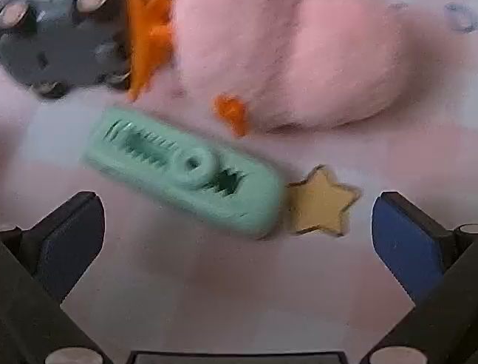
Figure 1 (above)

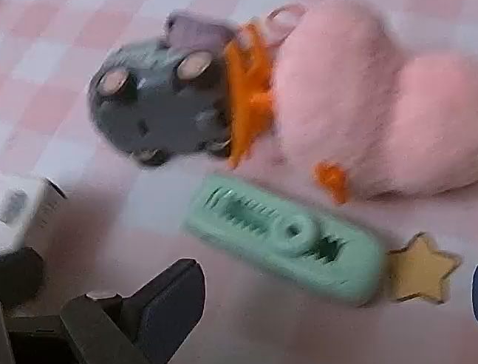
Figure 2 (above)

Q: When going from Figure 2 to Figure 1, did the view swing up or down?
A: down
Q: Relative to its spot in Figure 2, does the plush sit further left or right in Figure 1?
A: left
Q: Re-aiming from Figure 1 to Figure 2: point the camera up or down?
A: up
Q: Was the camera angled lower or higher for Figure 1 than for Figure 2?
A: lower
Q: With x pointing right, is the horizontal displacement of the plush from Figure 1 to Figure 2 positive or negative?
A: positive
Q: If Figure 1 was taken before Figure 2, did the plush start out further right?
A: no
